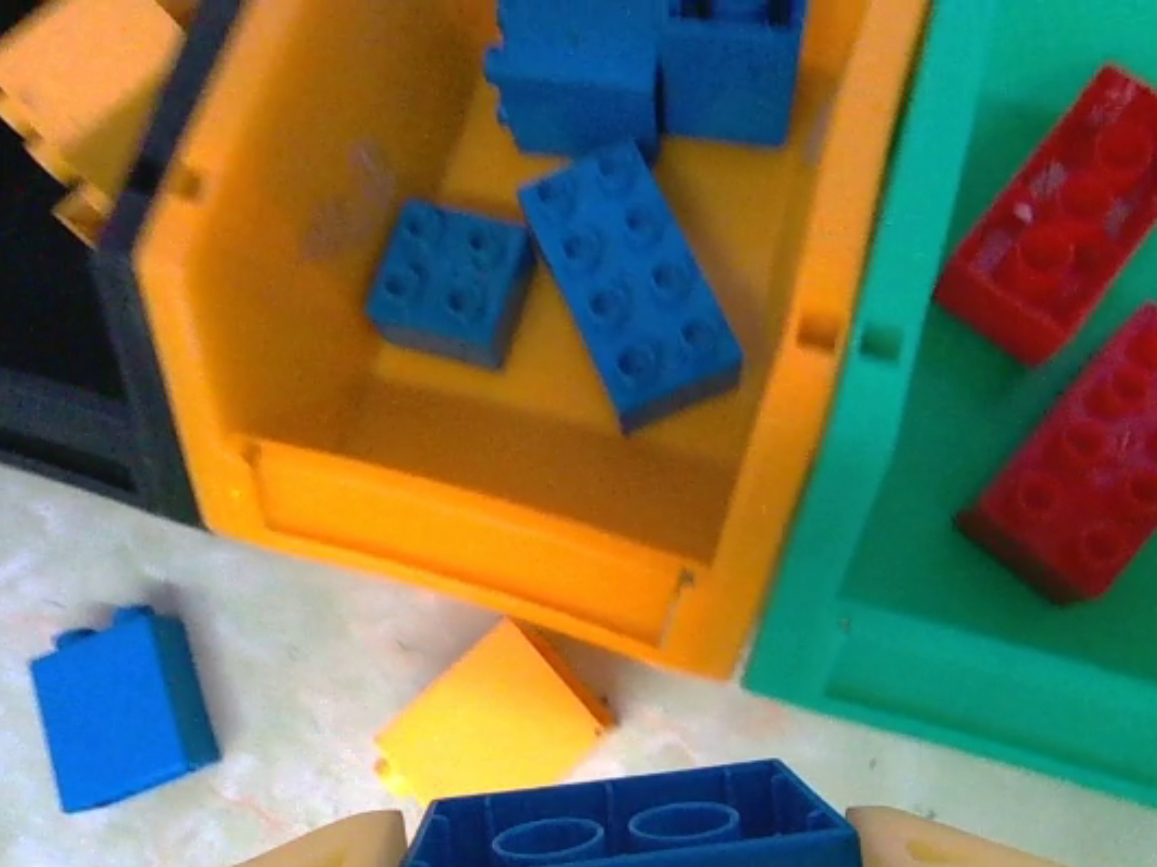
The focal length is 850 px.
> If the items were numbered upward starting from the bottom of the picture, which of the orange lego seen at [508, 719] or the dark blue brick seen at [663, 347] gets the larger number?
the dark blue brick
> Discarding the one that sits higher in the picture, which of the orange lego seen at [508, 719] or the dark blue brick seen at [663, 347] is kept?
the orange lego
